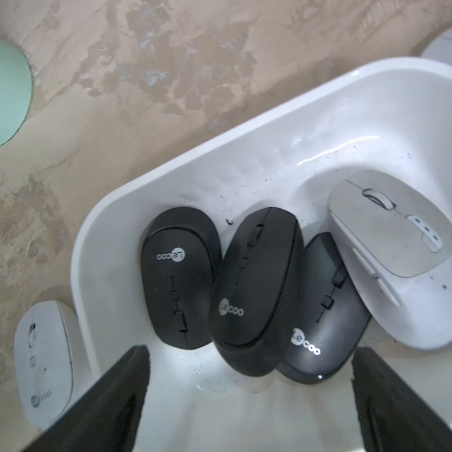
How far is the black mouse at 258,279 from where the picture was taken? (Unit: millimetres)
155 mm
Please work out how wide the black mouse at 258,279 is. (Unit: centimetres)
5.2 cm
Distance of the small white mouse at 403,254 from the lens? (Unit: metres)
0.137 m
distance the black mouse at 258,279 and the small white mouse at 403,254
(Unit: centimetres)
8.0 cm
